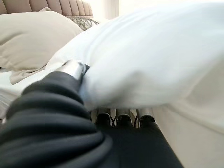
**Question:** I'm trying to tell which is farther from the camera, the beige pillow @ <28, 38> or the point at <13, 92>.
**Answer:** beige pillow @ <28, 38>

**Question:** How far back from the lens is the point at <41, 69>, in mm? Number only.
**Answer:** 388

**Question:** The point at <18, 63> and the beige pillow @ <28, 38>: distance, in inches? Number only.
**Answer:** 4.3

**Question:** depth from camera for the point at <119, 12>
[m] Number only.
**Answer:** 2.261

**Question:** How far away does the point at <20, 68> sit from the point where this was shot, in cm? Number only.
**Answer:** 38.9

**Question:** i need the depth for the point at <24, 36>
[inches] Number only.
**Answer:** 15.9

